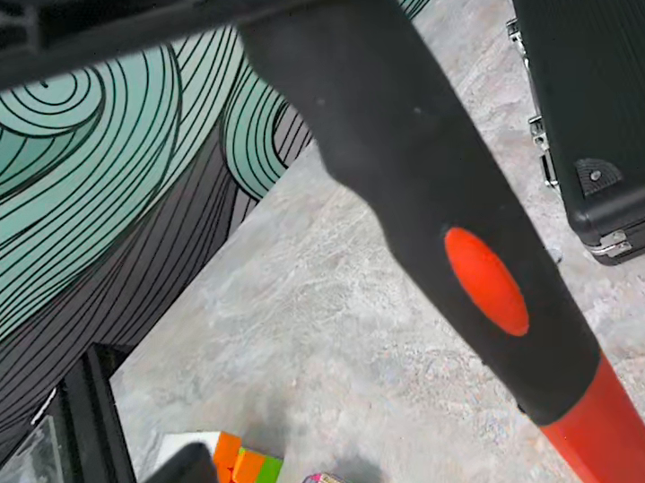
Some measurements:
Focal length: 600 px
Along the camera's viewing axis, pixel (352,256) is 526 millimetres out.
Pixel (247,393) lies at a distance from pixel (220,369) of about 45 millimetres.
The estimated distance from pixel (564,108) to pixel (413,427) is 218 millimetres.
